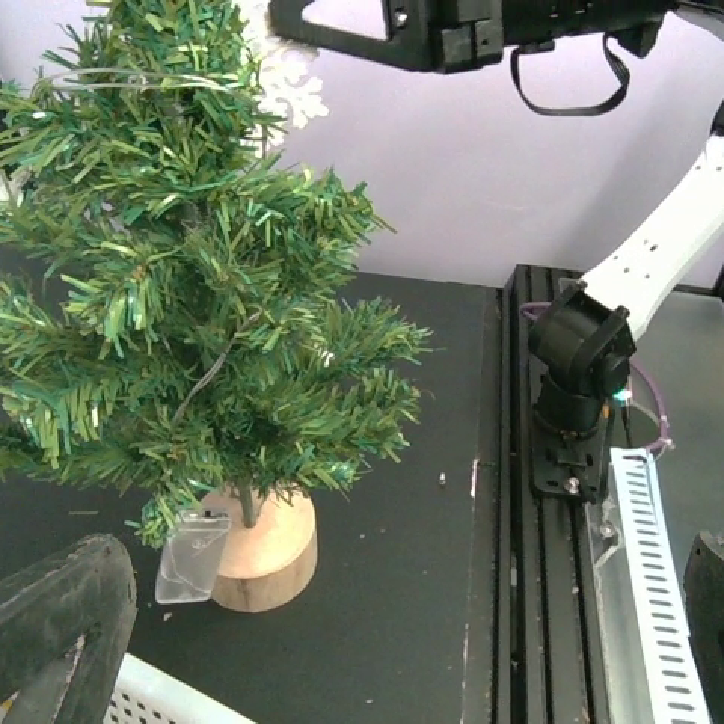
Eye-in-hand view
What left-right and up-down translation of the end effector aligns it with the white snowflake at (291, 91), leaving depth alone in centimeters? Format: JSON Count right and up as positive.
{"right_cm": -6.5, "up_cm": 6.8}
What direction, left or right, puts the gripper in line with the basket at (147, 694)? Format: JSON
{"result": "left"}
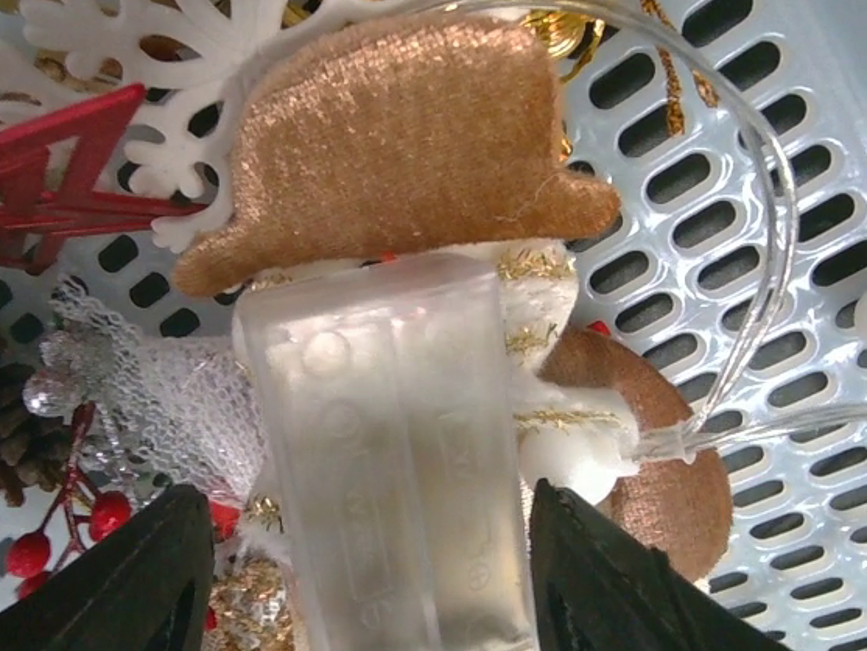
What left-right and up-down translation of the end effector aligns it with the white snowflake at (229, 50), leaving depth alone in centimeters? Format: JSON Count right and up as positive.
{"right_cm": -2.0, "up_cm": 6.7}
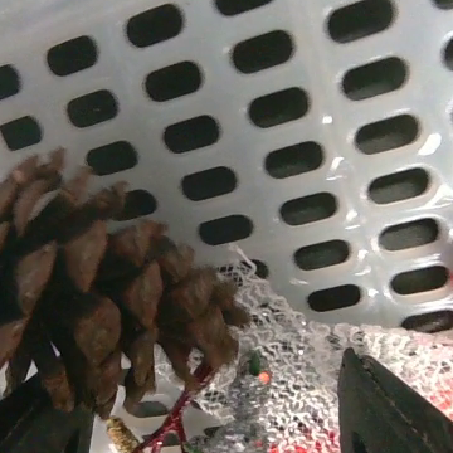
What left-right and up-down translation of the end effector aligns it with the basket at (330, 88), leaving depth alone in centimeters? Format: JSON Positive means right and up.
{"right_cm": 1.8, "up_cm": 5.4}
